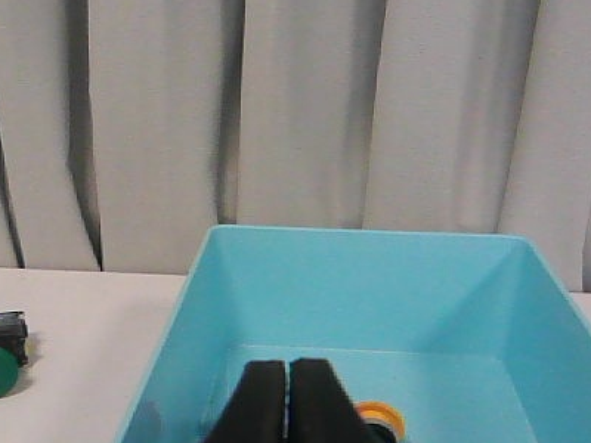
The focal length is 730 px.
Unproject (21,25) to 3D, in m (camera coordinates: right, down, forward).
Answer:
(-0.220, -0.157, 0.589)

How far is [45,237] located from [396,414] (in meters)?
0.393

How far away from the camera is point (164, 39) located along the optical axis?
59.3 cm

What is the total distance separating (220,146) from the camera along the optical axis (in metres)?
0.654

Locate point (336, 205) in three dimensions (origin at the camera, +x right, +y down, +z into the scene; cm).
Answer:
(3.8, -1.4, 67.7)

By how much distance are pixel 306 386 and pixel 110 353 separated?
49.9 cm

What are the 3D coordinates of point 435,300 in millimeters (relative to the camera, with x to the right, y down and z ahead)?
(106, 60, 554)

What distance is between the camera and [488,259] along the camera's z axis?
0.542 meters

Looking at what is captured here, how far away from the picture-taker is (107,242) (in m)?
0.691

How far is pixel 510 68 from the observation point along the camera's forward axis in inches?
24.66

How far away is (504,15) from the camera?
0.607 m

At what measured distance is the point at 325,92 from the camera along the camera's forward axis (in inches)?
24.66

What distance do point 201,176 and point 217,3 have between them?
5.84 inches

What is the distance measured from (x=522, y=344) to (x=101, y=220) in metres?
0.389

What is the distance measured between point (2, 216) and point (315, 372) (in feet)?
2.119

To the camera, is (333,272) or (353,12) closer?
(333,272)

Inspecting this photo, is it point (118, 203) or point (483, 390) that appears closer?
point (483, 390)

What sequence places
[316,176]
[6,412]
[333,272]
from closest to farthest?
[6,412] → [333,272] → [316,176]

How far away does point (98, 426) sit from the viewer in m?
0.485

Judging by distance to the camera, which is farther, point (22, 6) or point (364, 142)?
point (364, 142)

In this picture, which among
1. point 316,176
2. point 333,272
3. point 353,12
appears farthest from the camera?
point 316,176

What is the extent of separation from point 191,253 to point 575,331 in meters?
0.372

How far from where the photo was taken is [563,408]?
1.407 ft
